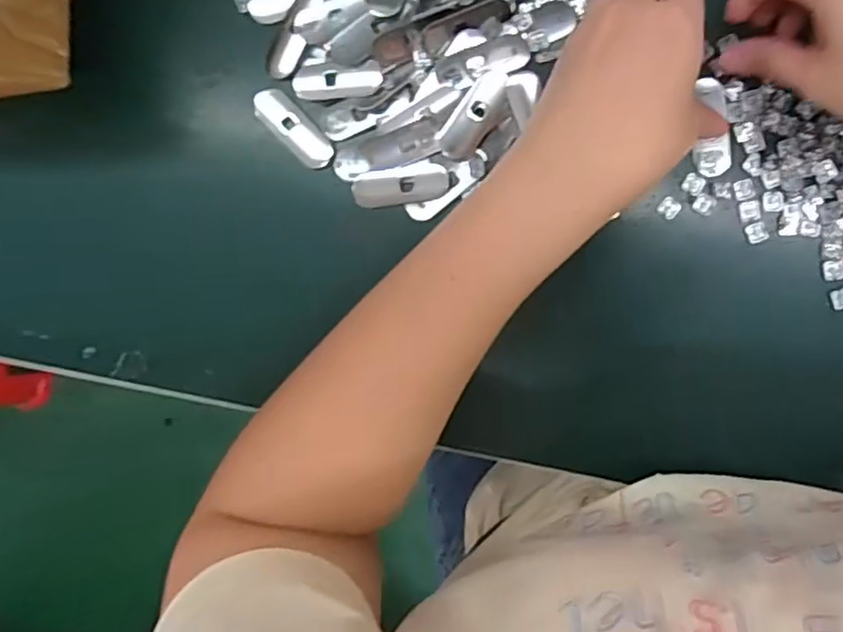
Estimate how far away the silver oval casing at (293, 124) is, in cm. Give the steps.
Edges: (257, 93), (328, 164)
Physical span: about 5.4 cm
Span in pixels = sqrt((328 - 257)^2 + (164 - 93)^2) = 100 px
Focal length: about 650 px
Distance = focal length * physical span / span in pixels = 650 * 5.4 / 100 = 35.1 cm
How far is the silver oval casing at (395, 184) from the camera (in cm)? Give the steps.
Edges: (352, 196), (452, 174)
Physical span: about 5.4 cm
Span in pixels = sqrt((452 - 352)^2 + (196 - 174)^2) = 102 px
Distance = focal length * physical span / span in pixels = 650 * 5.4 / 102 = 34.4 cm
